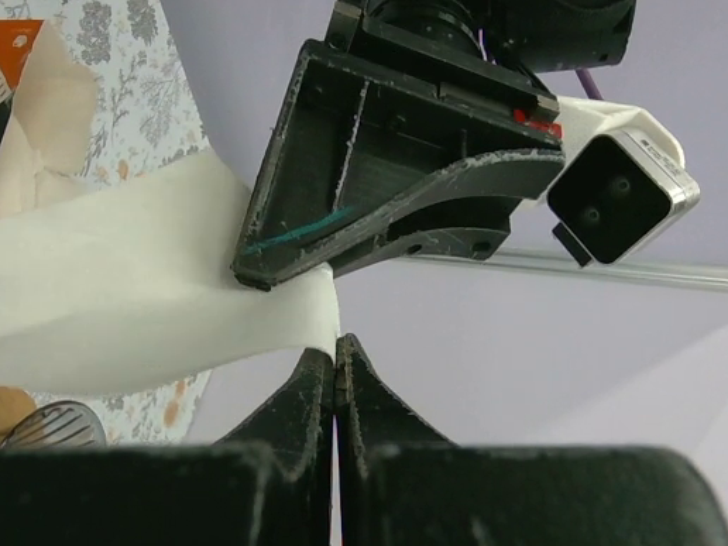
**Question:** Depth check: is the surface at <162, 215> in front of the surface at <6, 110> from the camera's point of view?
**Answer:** yes

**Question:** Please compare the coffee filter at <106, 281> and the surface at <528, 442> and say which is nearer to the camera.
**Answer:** coffee filter at <106, 281>

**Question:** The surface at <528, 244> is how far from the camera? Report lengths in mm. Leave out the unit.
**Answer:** 958

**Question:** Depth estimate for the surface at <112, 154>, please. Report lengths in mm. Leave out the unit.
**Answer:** 601

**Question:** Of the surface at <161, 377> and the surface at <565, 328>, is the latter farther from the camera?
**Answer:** yes

